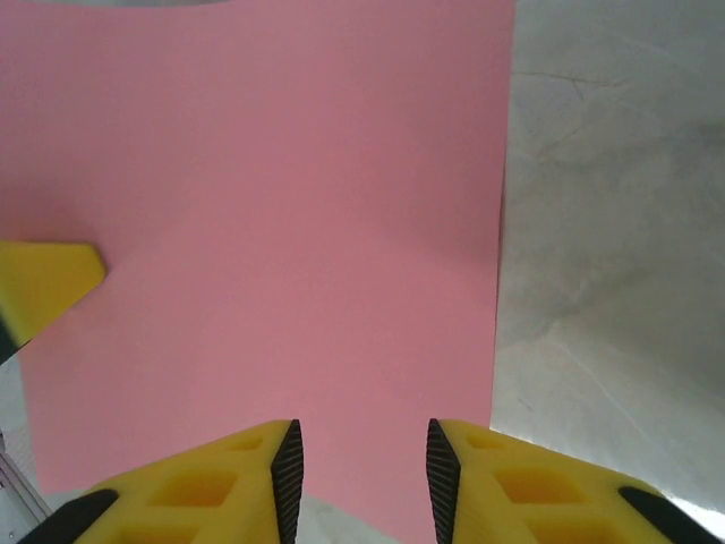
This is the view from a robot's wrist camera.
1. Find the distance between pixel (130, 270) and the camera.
0.199 meters
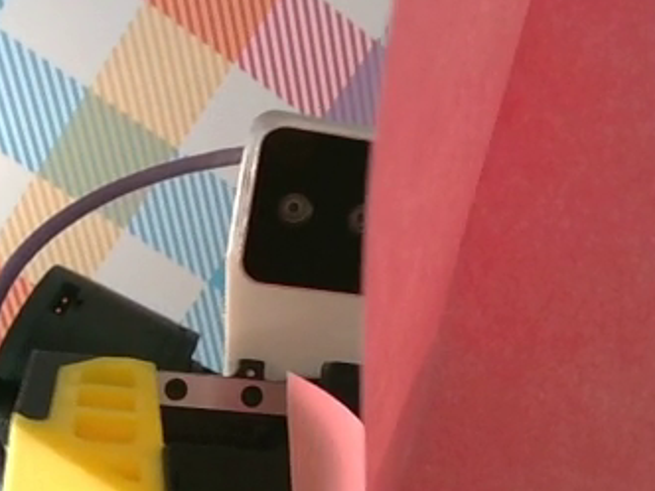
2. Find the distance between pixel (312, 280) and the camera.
0.202 meters
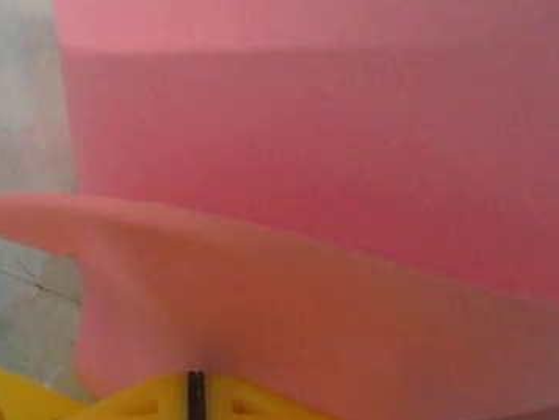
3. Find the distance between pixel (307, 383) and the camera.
0.082 meters
